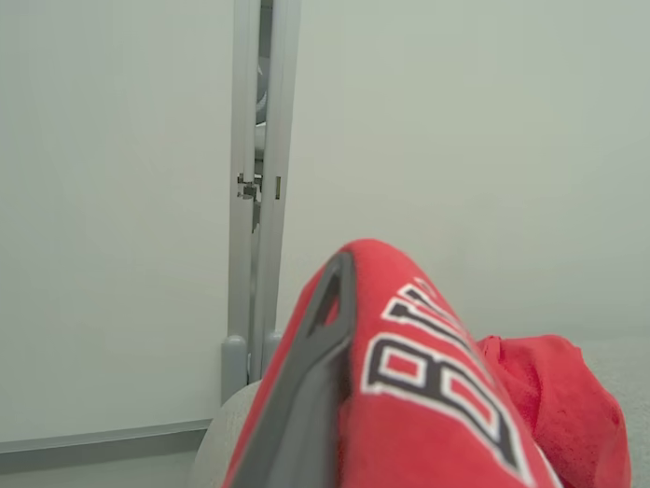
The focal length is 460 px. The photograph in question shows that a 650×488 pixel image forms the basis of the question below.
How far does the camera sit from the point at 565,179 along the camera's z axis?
76.8 cm

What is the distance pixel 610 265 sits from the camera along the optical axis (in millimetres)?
868

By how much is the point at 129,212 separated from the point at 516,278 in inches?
25.64

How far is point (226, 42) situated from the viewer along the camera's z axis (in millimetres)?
573

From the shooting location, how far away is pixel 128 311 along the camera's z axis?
66.6cm

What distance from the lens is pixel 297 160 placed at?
65.0 cm

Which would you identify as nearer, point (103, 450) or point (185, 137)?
point (185, 137)

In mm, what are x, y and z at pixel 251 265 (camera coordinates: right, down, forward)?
(-111, 33, 702)

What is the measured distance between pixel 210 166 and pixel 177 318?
23.4cm

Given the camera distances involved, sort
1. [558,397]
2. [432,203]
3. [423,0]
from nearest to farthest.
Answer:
[558,397]
[423,0]
[432,203]

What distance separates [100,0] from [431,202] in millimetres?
522

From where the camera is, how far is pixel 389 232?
2.368 feet

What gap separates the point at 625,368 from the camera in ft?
1.566

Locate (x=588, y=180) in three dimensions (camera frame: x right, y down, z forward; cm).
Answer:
(46.7, -11.2, 78.0)

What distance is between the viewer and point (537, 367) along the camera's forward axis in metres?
0.256

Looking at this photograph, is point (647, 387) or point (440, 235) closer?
point (647, 387)

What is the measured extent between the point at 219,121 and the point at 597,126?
0.619m
